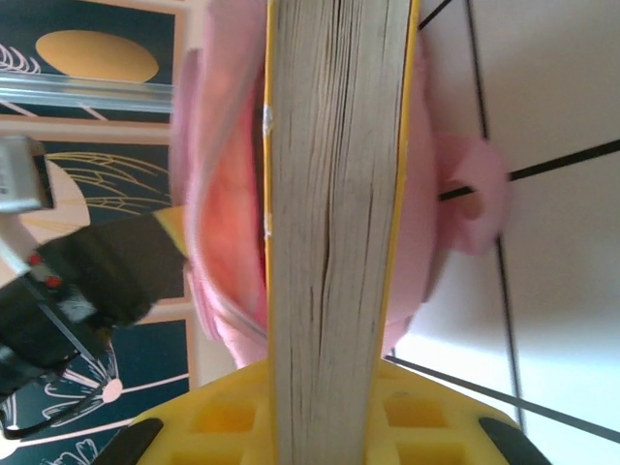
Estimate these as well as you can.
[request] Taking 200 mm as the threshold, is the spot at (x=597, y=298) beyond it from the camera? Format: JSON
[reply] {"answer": false}
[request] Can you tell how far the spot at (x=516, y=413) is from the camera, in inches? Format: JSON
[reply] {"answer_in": 6.7}
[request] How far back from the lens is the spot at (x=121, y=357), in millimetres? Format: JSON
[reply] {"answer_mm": 701}
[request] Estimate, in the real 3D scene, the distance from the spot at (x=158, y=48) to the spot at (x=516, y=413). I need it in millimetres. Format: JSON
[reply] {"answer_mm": 694}
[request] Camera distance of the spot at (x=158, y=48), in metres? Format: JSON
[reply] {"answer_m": 0.630}
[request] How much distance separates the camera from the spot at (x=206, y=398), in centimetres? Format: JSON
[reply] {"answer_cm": 7.0}
